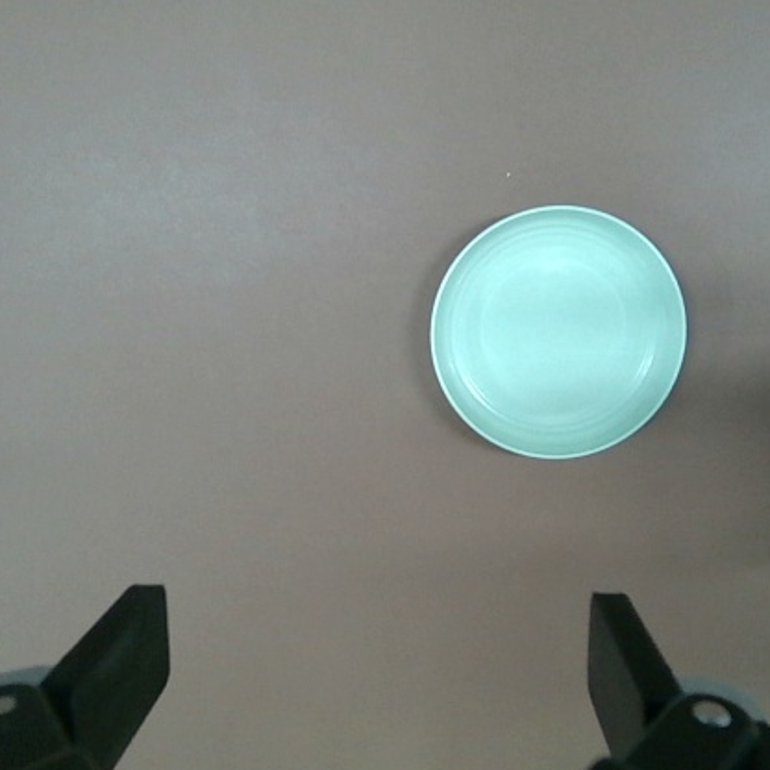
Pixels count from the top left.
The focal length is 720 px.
width of the small pale green button (millimetres): 185
the small pale green button distance to camera (millimetres): 539
